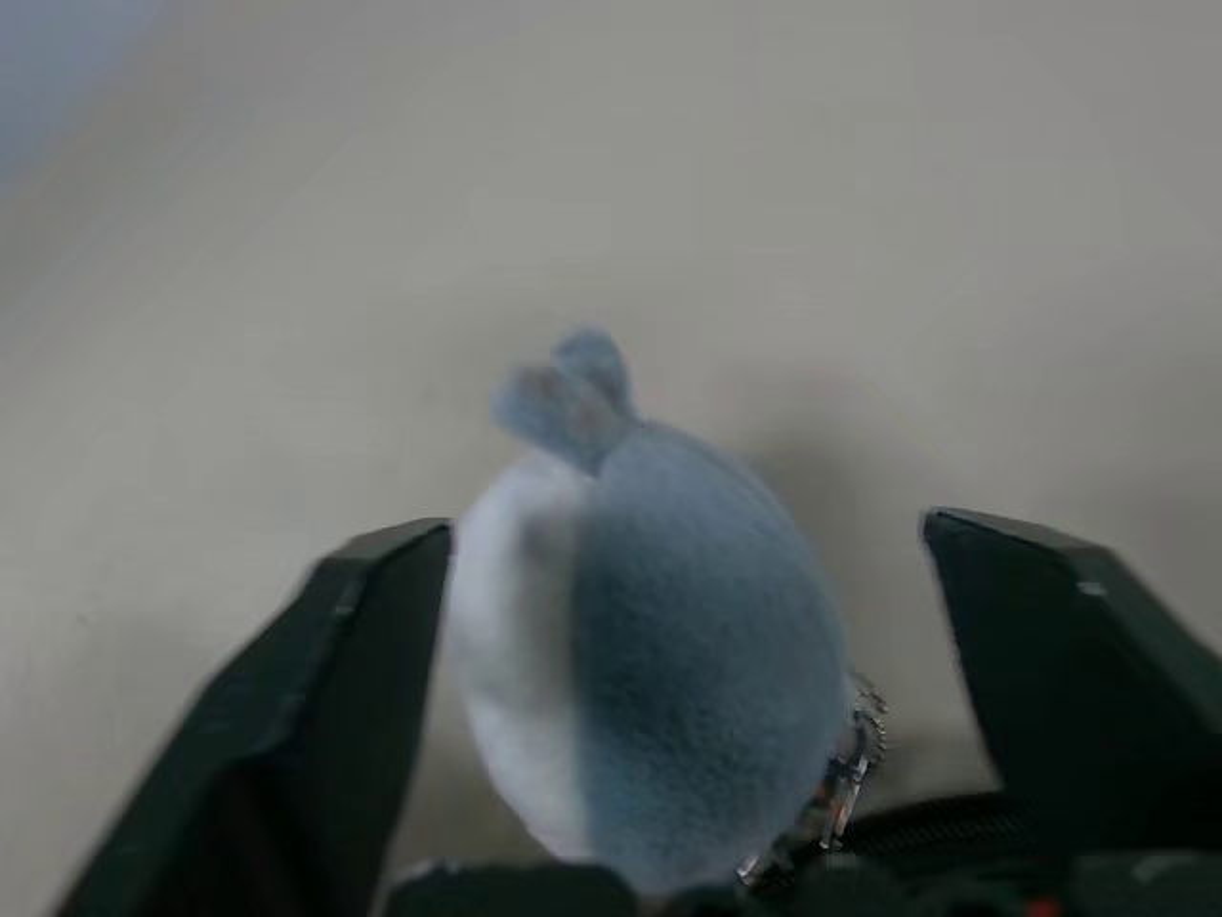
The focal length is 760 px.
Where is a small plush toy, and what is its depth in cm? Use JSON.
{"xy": [652, 667], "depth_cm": 9.9}
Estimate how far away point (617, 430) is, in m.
0.11
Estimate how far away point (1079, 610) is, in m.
0.07
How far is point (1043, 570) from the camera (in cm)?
7.9
